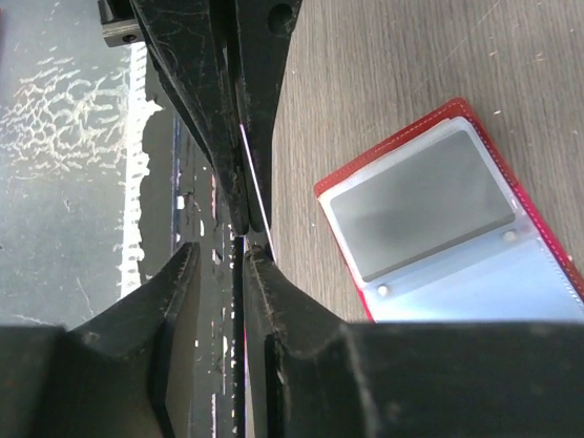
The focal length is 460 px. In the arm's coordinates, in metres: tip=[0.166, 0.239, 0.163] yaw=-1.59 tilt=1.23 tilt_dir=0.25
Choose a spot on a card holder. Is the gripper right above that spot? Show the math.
Card holder: at (454, 254)
Going straight down, the gripper lands at: (369, 283)
Gap right in the picture ≈ 0.047 m
Gap up in the picture ≈ 0.012 m
Picture right, in the arm's axes = (cos(yaw), sin(yaw)) = (cos(-1.59), sin(-1.59)) = (-0.019, -1.000)
Picture up, in the arm's axes = (-sin(yaw), cos(yaw)) = (1.000, -0.019)
Move = gap right × picture right + gap up × picture up = 0.047 × (-0.019, -1.000) + 0.012 × (1.000, -0.019) = (0.011, -0.047) m
New position = tip + move = (0.166, 0.239) + (0.011, -0.047) = (0.177, 0.192) m
Distance to move = √(0.011² + (-0.047)²) = 0.048 m
Lined up (within 0.02 m)? 0.048 ≥ 0.02, so no
